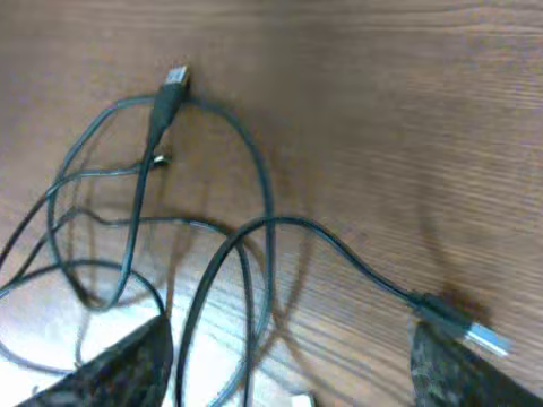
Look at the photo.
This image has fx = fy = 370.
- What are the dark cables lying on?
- a brown wooden surface
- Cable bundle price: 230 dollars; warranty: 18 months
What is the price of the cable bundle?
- 230 dollars
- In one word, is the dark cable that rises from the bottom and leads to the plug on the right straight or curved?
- curved
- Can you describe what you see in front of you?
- Black cables with metal-tipped plugs lie loosely looped on a brown wood-grain surface, with blurry dark gripper fingers at the bottom edge.
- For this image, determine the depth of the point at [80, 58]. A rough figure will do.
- It's 0.27 metres away.
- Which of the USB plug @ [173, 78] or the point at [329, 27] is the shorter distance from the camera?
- Looks like the point at [329, 27].
